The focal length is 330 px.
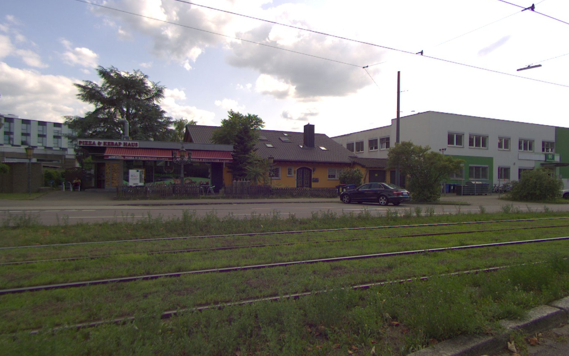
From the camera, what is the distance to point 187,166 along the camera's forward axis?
3422cm

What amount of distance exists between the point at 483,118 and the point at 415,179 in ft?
78.4

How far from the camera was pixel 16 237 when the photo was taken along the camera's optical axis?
7005 millimetres

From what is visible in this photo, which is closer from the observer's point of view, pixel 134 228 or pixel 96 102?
pixel 134 228

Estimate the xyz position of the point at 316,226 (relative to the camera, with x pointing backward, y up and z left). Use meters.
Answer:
(-9.89, -1.40, -0.94)

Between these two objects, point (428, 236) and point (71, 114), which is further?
point (71, 114)

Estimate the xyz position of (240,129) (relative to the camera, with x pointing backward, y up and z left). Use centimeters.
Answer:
(-2846, 404, 389)

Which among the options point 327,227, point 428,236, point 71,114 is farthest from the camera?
point 71,114

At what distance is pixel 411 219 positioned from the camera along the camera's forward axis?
11.7 meters

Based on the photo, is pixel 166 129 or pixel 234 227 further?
pixel 166 129

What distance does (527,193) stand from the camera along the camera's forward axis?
1151 inches

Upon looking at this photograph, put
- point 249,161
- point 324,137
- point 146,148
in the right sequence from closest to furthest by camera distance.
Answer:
point 146,148 → point 249,161 → point 324,137

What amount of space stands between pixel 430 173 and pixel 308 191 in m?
9.43

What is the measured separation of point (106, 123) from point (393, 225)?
162 feet

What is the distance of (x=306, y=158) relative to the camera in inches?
1355

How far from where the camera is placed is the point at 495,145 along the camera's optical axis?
43.7 m

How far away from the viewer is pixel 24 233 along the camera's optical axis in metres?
7.43

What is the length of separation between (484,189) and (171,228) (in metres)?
37.7

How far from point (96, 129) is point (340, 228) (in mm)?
51906

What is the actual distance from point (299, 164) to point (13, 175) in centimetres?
2498

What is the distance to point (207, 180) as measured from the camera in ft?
93.1

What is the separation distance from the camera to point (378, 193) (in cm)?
2131

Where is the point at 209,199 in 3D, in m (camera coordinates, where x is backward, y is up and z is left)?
(-21.43, -1.34, 4.93)
